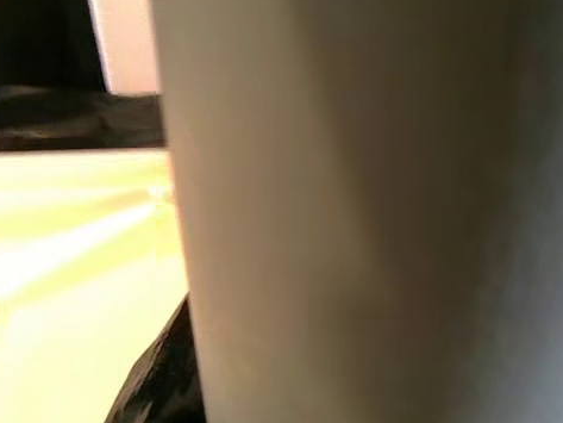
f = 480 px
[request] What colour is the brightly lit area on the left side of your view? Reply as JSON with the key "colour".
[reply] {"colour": "pale yellow"}
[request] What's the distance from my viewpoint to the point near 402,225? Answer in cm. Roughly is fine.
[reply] The point near 402,225 sits about 5cm away.
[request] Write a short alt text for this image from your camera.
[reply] Blurry close-up of a smooth surface beside a bright glow and dark shapes.
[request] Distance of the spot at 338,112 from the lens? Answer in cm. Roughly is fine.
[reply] Depth: 5cm.
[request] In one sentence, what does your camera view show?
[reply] A blurry, smooth greyish surface fills most of the view up close, with a brightly lit yellowish-white area and some dark patches to its left.
